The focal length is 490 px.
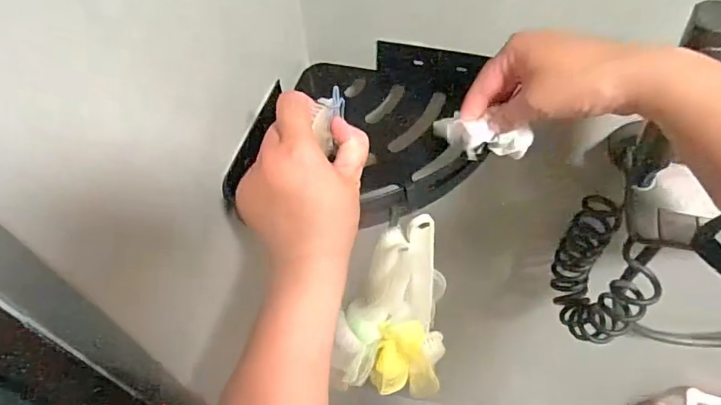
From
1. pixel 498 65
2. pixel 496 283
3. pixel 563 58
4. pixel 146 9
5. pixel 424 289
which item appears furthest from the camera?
pixel 496 283

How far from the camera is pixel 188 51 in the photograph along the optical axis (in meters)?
0.34

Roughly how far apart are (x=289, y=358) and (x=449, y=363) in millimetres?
1217

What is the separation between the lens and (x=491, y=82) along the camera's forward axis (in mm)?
388

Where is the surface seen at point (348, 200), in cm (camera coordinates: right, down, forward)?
(-0.9, -0.1, 35.6)

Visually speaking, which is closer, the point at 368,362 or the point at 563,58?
the point at 563,58

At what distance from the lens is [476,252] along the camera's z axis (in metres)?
1.36

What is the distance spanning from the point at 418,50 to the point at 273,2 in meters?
0.15

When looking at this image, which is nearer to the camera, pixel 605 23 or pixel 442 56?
pixel 605 23

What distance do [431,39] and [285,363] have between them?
34.8 centimetres

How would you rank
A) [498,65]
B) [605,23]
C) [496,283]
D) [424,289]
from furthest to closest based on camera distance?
[496,283] → [424,289] → [605,23] → [498,65]

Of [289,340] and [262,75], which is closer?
[289,340]

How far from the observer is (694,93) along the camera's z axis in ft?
0.96

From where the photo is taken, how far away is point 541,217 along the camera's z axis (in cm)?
126.2

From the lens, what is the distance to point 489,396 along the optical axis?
142.5 centimetres

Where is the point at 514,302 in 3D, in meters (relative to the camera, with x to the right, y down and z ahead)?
(0.419, 0.272, 1.352)

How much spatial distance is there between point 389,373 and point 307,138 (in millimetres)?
287

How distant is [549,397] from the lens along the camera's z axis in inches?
53.26

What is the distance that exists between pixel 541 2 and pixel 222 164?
31.8 cm

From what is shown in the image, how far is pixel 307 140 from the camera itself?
343mm

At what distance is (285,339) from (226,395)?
53 millimetres

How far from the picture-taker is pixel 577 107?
33.8cm

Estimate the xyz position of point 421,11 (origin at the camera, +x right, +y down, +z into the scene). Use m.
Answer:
(0.061, -0.193, 0.499)
